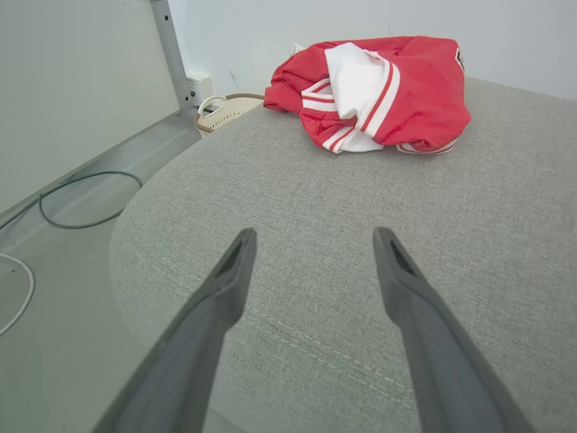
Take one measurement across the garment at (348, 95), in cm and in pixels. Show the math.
Actual span ≈ 18.8 cm
Edge pixels: (265, 95), (463, 95)
Span in pixels = 463 - 265 = 198 px
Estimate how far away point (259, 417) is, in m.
0.18
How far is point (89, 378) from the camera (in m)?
0.41
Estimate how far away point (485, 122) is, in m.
0.27
